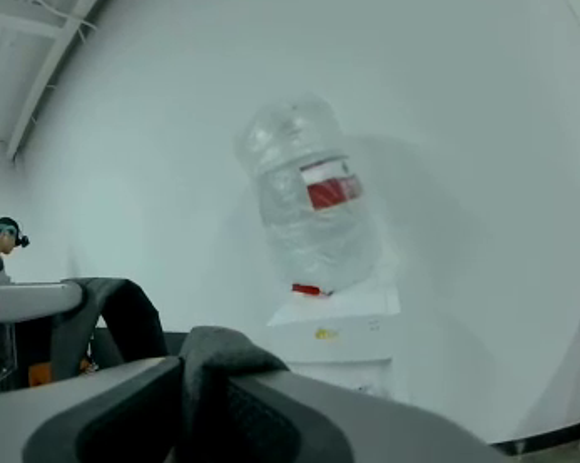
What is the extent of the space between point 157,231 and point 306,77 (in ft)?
3.111

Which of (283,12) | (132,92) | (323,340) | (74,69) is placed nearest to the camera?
(323,340)

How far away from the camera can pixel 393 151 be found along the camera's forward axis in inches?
30.61

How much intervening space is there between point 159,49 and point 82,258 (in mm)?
1560

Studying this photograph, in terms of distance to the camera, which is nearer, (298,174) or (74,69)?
(298,174)

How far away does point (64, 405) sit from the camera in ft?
0.139

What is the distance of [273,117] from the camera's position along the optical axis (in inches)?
23.85

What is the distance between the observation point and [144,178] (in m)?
1.128

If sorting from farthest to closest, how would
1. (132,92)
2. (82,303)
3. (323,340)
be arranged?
(132,92), (323,340), (82,303)

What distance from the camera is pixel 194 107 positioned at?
0.972 m

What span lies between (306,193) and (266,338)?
26.89 inches

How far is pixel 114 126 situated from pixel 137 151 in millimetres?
299

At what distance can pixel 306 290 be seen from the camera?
64.2 cm

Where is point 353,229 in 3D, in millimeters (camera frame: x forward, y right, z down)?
(599, 143, -4)

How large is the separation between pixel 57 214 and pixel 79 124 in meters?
0.880

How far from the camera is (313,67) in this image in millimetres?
804

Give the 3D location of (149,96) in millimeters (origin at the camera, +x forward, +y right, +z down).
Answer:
(1043, -655, -704)

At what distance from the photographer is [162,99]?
3.354 feet

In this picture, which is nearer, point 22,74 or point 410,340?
point 410,340

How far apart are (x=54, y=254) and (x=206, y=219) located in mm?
1931

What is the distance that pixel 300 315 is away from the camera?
608 mm

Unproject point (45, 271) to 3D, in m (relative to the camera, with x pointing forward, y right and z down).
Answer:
(1.770, -2.455, 0.441)

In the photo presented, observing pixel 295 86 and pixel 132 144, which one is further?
pixel 132 144
